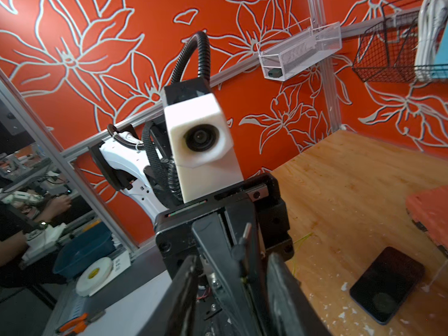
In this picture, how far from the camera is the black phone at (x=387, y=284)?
About 0.409 m.

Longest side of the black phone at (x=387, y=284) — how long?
About 0.147 m.

